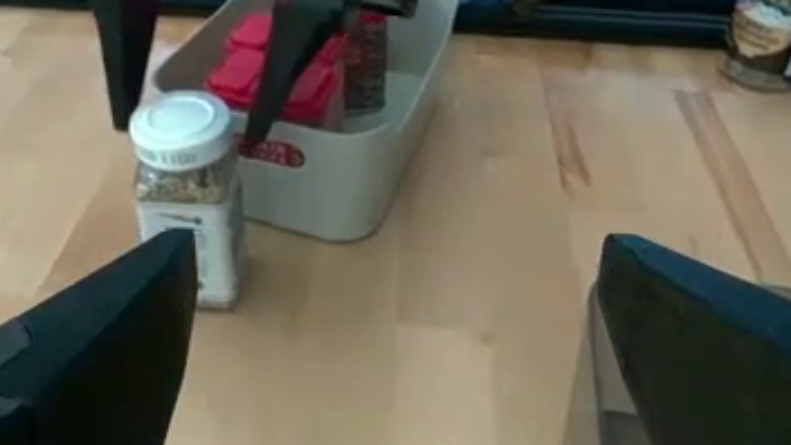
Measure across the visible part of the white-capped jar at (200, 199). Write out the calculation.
True size ~ 4.6 cm
Edges: (138, 206), (241, 196)
Apparent size = sqrt((241 - 138)**2 + (206 - 196)**2) = 103 px
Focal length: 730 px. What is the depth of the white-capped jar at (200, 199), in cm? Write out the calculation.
Depth = focal length * true size / apparent size = 730 * 4.6 / 103 = 32.6 cm
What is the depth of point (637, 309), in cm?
9.5
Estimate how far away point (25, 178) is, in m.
0.46
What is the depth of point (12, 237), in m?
0.41
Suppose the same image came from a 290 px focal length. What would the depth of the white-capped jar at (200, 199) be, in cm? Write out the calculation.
Depth = focal length * true size / apparent size = 290 * 4.6 / 103 = 13.0 cm
